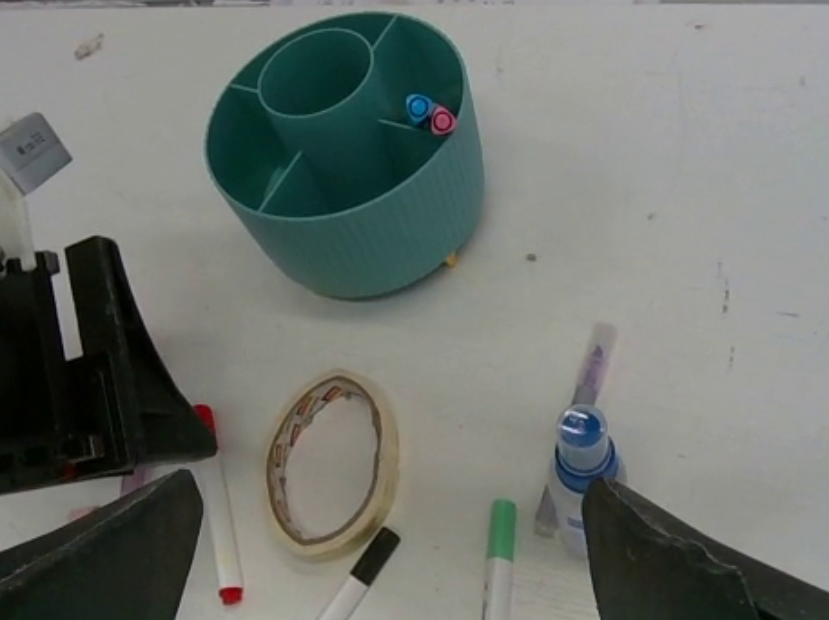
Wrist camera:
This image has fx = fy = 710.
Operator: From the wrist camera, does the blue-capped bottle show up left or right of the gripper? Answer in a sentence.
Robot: The answer is right.
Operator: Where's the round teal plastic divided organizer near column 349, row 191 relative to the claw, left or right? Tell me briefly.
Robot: Confirmed: left.
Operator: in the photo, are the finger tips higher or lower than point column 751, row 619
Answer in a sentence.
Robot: In the photo, the finger tips appear higher than point column 751, row 619.
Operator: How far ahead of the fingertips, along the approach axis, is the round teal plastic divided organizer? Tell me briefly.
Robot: 10.5 inches along the approach axis.
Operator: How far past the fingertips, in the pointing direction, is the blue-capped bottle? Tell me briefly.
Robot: Roughly 2.4 inches.
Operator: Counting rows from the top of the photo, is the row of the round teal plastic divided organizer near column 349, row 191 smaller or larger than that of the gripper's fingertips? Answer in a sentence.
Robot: The row number is smaller for the round teal plastic divided organizer near column 349, row 191.
